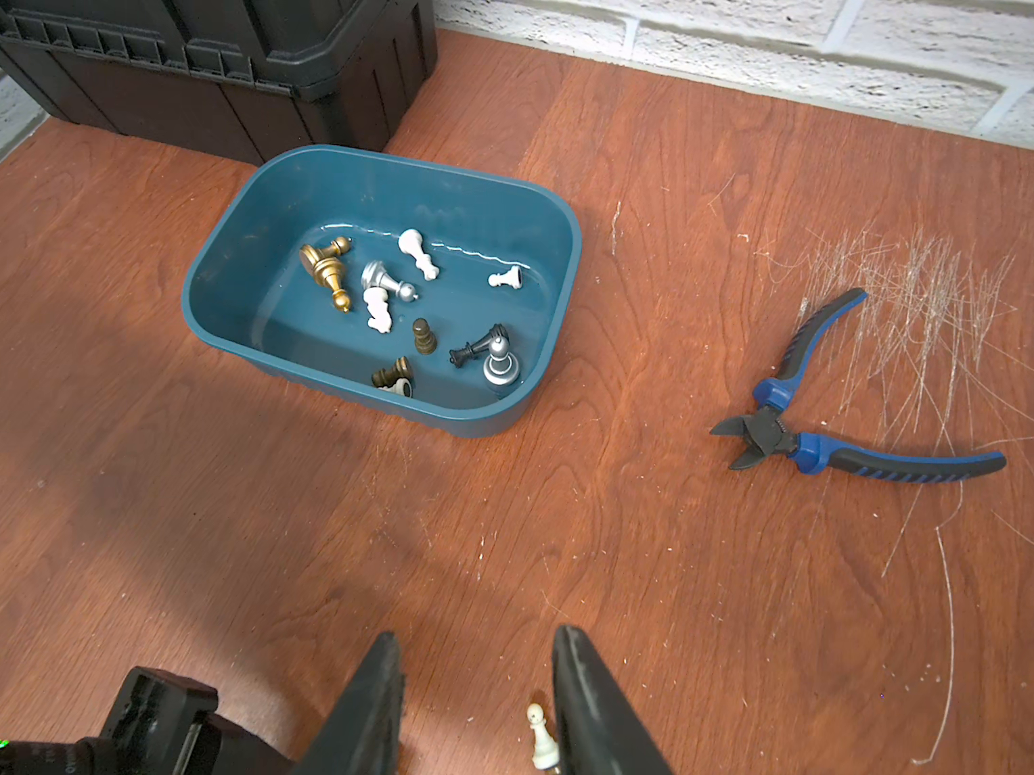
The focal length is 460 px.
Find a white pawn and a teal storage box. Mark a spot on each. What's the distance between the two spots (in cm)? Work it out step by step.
White pawn: pixel (412, 241), depth ≈ 35.4 cm
Teal storage box: pixel (326, 193), depth ≈ 36.4 cm
Offset in the image plane ≈ 8.0 cm
Depth offset = 36.4 - 35.4 = 1.0 cm
Total distance = √(offset in the image plane² + depth offset²) = √(8.0² + 1.0²) = 8.1 cm
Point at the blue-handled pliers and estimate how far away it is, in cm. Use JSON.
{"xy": [818, 452], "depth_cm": 25.8}
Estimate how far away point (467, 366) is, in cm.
32.4
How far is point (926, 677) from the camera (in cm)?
23.3
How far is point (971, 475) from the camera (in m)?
0.255
